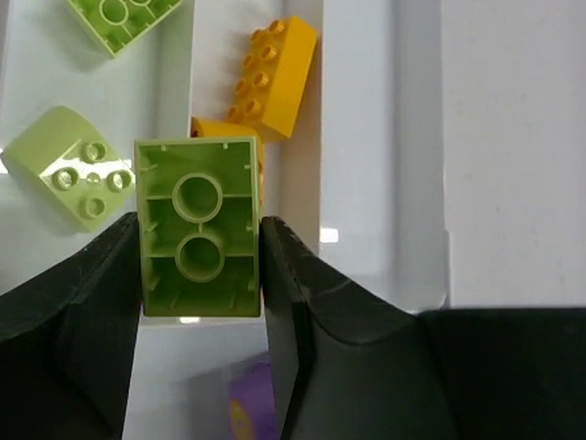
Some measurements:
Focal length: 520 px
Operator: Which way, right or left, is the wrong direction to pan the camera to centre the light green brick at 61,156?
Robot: right
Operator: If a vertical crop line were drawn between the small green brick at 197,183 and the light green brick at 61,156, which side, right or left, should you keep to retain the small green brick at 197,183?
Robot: right
